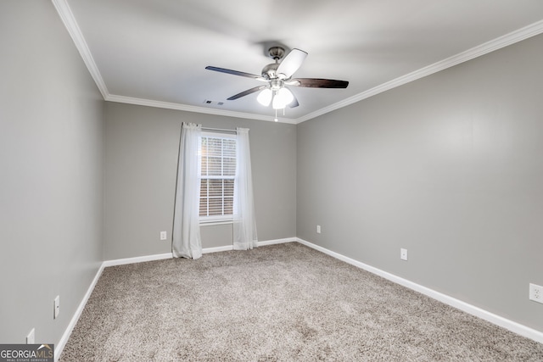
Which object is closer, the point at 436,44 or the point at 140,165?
the point at 436,44

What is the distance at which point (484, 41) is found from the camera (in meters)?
2.16

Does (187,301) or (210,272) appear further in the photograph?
(210,272)

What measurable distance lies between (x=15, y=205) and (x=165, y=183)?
278cm

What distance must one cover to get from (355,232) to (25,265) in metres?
3.35

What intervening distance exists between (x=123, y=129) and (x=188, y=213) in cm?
151

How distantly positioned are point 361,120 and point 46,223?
342 centimetres

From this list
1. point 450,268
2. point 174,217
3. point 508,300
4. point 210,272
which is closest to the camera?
point 508,300

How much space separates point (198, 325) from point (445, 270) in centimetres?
237

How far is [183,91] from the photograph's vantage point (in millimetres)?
3381

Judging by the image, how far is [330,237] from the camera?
4.10 metres

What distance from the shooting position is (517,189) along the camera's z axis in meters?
2.09

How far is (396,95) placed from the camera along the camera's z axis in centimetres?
307

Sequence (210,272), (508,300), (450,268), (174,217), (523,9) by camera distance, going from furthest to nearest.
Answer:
(174,217) > (210,272) > (450,268) > (508,300) > (523,9)

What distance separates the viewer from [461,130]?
2457 millimetres

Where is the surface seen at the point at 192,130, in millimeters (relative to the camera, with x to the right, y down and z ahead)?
(-1234, -792, 4074)

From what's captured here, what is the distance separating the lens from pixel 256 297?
2678mm

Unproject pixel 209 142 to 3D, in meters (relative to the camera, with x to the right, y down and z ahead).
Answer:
(-1.03, -0.63, 4.32)

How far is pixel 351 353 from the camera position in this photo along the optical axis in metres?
1.80

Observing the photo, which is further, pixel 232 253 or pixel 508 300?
pixel 232 253

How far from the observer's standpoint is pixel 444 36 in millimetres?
2100

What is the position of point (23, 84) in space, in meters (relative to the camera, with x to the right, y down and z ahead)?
(-1.23, -0.48, 1.30)

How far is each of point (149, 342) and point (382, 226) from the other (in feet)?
8.84
